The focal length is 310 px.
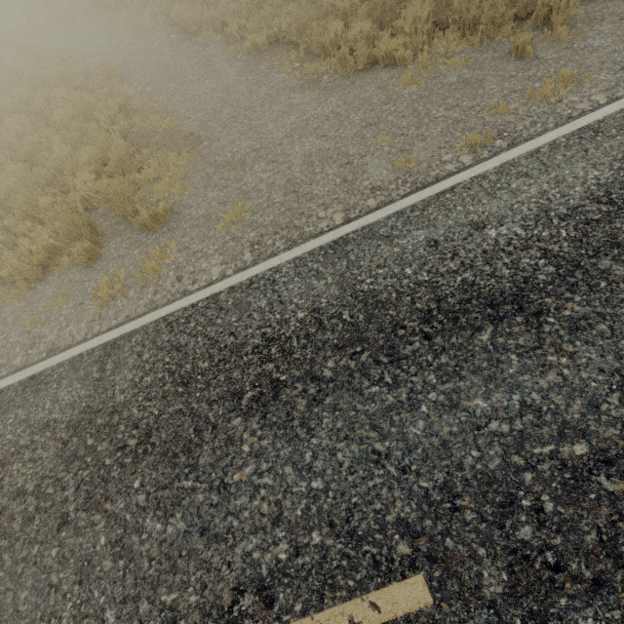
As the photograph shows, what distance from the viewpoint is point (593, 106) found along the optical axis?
4.29 metres

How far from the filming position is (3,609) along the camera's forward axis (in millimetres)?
2941

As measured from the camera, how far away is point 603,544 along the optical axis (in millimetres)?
2127

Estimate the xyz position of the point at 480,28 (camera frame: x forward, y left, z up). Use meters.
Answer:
(5.52, -2.98, 5.01)

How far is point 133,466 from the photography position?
3.31m

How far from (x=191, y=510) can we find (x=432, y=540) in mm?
2124

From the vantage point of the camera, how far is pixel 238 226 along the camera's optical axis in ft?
16.7

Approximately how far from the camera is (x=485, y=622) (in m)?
2.10

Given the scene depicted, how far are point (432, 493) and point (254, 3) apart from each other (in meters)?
12.9

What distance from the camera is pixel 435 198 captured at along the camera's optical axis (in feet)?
13.4

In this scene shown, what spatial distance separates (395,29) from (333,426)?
872cm

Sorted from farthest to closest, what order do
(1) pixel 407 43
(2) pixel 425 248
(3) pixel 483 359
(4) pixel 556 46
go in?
(1) pixel 407 43 > (4) pixel 556 46 > (2) pixel 425 248 > (3) pixel 483 359

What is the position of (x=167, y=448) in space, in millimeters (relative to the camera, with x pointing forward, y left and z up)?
(3303, 1533, -1450)

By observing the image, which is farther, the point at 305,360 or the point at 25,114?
the point at 25,114

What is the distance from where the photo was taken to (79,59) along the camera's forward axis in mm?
12820

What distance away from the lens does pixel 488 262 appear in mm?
3387

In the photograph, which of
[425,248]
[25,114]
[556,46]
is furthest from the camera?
[25,114]

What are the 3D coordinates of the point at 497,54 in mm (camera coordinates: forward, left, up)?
(5480, -3263, 4530)

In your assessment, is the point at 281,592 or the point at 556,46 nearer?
the point at 281,592

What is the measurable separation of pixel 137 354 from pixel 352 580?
11.3 feet

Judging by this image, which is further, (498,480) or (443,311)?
(443,311)

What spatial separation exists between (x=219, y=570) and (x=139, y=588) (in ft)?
2.52

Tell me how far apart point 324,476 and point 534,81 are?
6.47 metres
